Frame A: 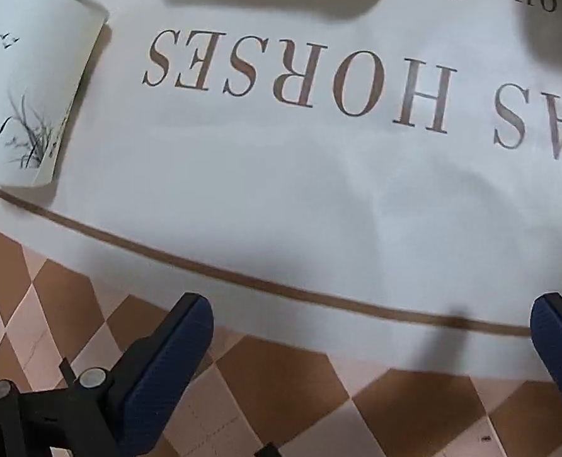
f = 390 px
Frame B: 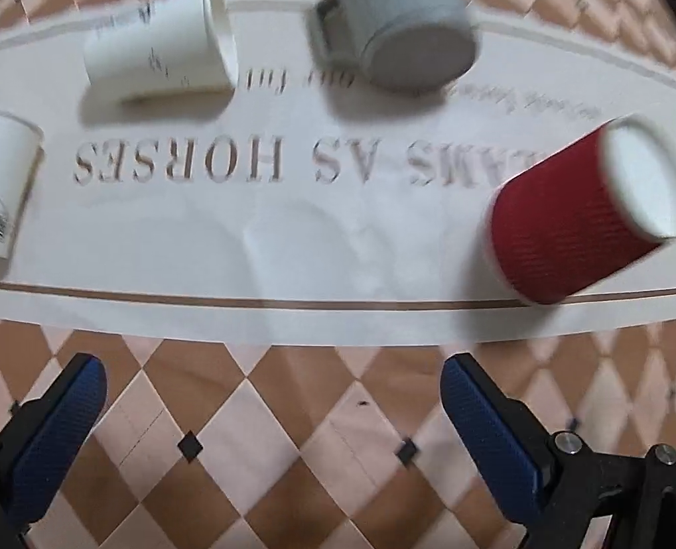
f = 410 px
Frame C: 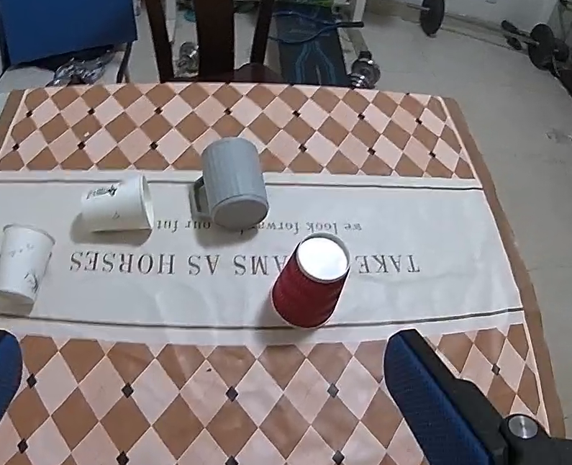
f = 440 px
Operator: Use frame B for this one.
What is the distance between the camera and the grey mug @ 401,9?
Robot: The distance from the camera to the grey mug @ 401,9 is 187 millimeters.
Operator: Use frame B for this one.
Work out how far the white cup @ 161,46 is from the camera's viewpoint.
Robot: The white cup @ 161,46 is at a depth of 194 millimeters.
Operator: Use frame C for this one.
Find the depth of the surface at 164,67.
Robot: The estimated depth of the surface at 164,67 from the camera is 1176 millimeters.
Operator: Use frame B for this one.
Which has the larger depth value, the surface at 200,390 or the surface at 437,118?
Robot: Between the surface at 200,390 and the surface at 437,118, the more distant from the lens is the surface at 437,118.
